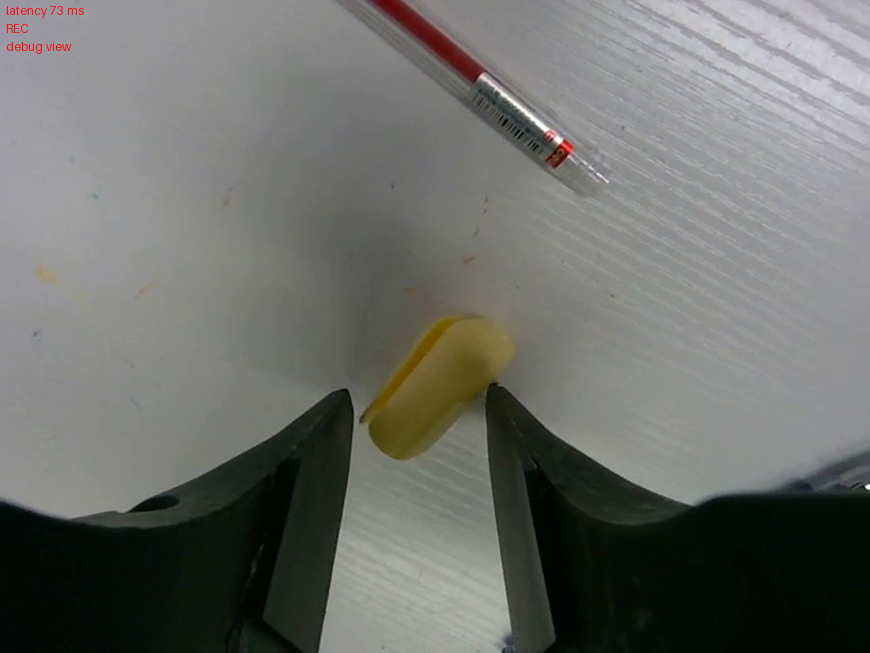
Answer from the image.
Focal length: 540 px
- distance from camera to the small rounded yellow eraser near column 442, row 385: 6 inches
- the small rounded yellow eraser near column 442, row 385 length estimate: 2 inches
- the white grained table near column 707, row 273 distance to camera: 5 inches
